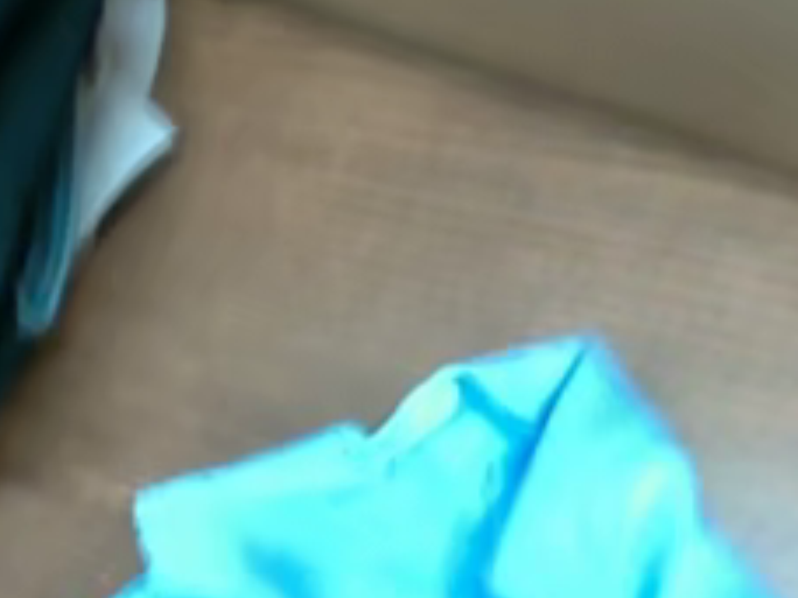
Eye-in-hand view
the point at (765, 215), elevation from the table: 0.0 inches
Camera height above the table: 13.0 inches
